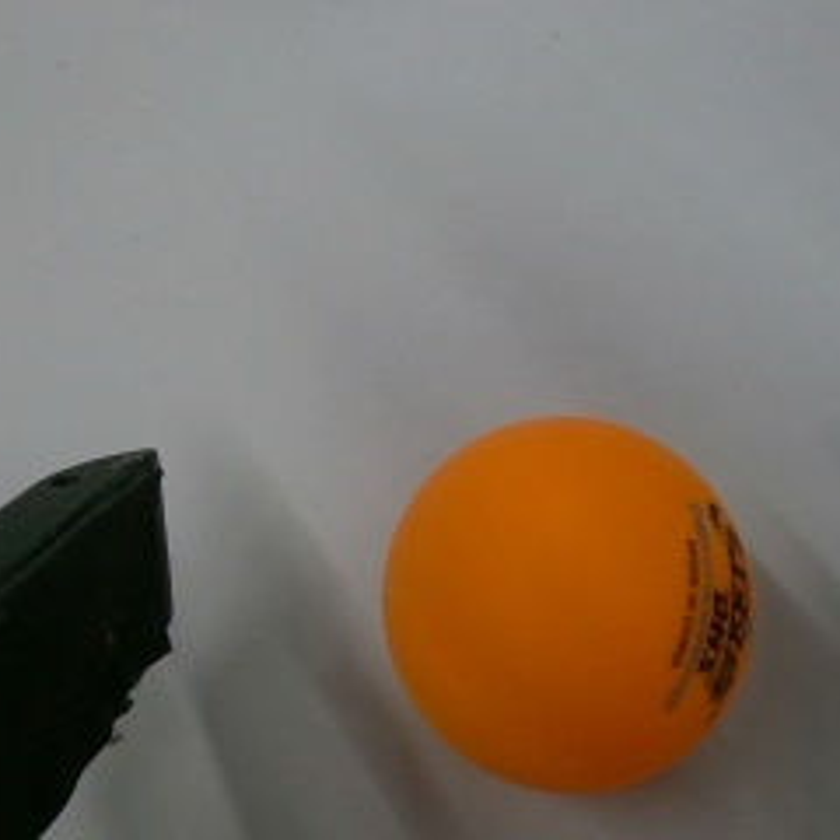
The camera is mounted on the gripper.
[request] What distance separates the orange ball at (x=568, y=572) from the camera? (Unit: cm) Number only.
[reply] 7.0
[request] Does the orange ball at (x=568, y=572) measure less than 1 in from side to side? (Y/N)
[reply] N
